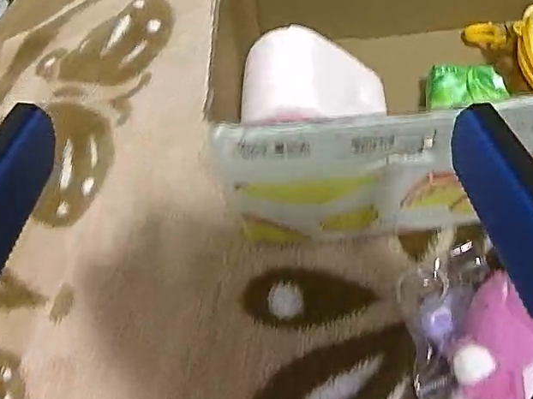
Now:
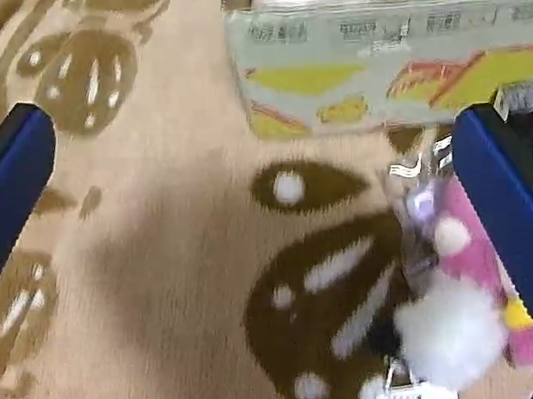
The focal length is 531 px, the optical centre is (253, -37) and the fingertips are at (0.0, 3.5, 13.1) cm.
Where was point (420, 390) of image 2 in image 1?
out of view
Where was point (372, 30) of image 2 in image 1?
[389, 144]
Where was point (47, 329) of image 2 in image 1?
out of view
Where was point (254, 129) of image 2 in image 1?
[245, 235]
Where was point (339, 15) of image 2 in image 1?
[350, 130]
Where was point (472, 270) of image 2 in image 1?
[496, 398]
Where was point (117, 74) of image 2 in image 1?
[93, 157]
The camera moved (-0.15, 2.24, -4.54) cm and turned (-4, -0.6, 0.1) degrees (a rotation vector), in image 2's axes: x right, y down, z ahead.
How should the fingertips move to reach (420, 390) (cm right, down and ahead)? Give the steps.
Same point in image 1: out of view, so can't triangulate
Estimated depth: about 18.2 cm
Right of the camera: about 8.0 cm
Down from the camera: about 20.5 cm
From the fingertips = (right, down, depth) - fingertips = (8.0, 20.5, 18.2) - (0.0, 3.5, 13.1) = (8.0, 17.0, 5.1) cm
Is that point where the fingertips would close? no
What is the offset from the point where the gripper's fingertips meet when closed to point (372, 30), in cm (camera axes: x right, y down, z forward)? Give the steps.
Same point in image 1: (389, 144)
Lens distortion: too large to triangulate
Estimated depth: about 22.5 cm
Right of the camera: about 5.2 cm
Down from the camera: about 2.9 cm
From the fingertips = (right, down, depth) - fingertips = (5.2, 2.9, 22.5) - (0.0, 3.5, 13.1) = (5.2, -0.6, 9.4) cm
Is that point where the fingertips would close? no
